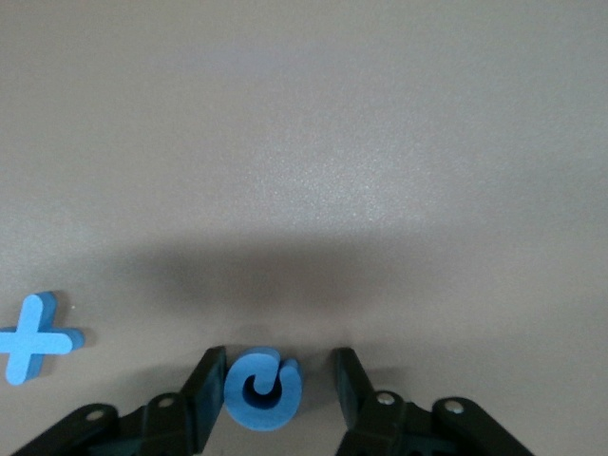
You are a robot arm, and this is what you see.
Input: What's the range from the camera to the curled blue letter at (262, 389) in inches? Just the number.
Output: 5.6
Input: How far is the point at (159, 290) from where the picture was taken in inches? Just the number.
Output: 5.9
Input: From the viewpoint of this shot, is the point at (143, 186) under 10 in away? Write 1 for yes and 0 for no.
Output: 1
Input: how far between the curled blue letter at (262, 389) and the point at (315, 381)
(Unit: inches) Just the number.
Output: 0.9
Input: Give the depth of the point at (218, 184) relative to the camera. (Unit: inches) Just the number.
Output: 5.9
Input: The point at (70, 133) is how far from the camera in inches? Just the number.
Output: 5.9
